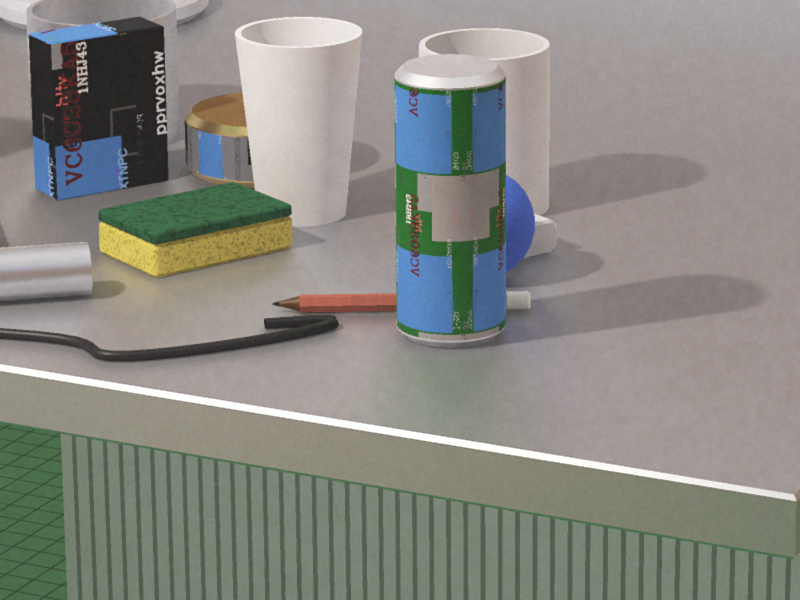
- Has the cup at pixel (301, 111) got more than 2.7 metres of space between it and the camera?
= No
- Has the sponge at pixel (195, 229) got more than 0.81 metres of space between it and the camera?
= Yes
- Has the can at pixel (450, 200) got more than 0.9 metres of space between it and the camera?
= Yes
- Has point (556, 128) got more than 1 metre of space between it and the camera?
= Yes
